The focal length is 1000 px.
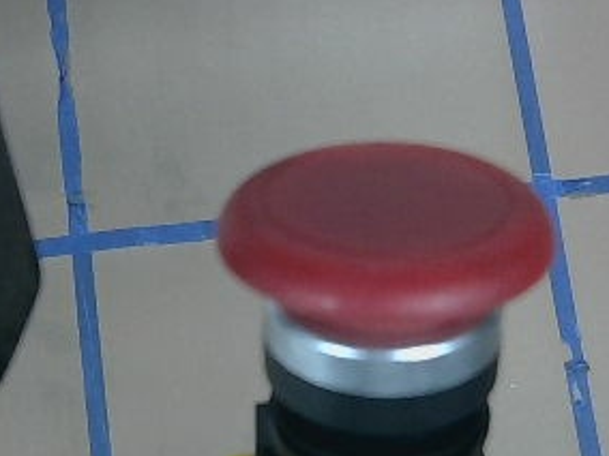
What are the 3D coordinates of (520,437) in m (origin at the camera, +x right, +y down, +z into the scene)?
(0.106, 0.103, 0.489)

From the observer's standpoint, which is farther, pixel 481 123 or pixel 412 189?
pixel 481 123

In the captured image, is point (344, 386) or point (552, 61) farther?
point (552, 61)

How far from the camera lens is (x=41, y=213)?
1.664 ft

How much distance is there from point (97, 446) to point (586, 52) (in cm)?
32.1

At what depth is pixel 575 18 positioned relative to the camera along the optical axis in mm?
534

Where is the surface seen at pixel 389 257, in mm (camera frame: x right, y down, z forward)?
(7, 2, 81)

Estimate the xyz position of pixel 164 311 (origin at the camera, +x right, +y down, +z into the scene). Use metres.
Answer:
(-0.070, 0.042, 0.498)

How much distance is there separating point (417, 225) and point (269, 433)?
0.03 meters

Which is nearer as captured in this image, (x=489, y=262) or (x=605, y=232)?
(x=489, y=262)

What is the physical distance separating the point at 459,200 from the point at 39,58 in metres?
0.47

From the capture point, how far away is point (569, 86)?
1.728 ft

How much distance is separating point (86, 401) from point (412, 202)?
42.5 centimetres

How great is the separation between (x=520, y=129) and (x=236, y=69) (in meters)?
0.15

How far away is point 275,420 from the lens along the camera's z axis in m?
0.10

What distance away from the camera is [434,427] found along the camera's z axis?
0.09m

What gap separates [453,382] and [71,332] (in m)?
0.43

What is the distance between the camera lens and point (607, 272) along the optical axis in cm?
50.7

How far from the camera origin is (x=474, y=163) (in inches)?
3.77

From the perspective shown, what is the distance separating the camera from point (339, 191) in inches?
3.54

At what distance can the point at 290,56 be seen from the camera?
52.7cm
